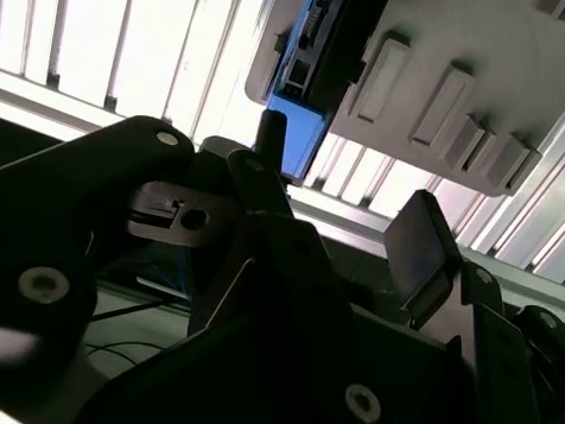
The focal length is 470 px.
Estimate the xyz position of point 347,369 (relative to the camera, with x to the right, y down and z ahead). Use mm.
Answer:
(9, 23, 67)

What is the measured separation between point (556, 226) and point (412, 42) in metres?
0.196

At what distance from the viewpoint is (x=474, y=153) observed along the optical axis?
0.308m

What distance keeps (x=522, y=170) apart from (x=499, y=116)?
1.58 inches

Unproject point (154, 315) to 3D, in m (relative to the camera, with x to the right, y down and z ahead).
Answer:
(-0.372, 0.303, 1.402)

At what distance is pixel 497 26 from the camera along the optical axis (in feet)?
0.926

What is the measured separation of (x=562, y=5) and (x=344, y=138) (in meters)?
0.152

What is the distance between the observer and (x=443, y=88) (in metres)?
0.298

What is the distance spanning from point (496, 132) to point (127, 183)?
29.3 cm

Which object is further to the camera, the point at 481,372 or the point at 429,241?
the point at 429,241

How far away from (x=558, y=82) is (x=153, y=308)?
1.276 meters

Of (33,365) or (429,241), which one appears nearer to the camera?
(33,365)

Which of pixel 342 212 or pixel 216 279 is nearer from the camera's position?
pixel 216 279

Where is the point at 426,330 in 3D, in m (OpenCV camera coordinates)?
(0.036, 0.029, 0.114)

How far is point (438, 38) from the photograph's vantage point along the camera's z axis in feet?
0.941

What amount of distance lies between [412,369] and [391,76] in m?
0.248

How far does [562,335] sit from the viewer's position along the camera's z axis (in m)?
0.108

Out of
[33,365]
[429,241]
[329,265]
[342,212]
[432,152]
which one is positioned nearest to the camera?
[33,365]

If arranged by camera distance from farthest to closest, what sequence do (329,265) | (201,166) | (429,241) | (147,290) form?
1. (147,290)
2. (429,241)
3. (201,166)
4. (329,265)

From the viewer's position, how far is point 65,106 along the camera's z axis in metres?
0.337

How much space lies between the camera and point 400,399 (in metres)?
0.075

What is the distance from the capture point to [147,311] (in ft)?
4.574

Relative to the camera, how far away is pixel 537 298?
40.3 centimetres
